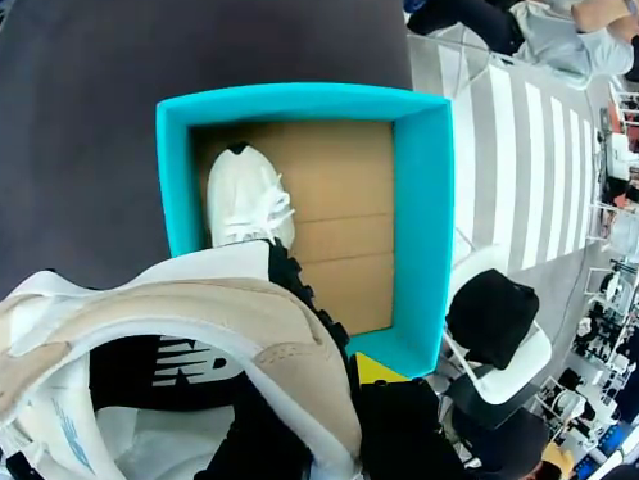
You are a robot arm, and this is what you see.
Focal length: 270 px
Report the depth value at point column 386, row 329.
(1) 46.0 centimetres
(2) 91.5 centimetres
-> 1
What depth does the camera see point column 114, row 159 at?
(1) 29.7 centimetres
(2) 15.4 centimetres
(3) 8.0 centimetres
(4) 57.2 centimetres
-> 1
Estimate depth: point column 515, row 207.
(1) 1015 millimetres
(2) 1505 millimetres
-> 2
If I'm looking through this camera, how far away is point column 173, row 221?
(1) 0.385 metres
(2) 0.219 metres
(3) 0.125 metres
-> 2
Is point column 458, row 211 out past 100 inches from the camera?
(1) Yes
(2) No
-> 2
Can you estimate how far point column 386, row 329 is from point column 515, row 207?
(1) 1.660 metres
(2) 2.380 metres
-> 1
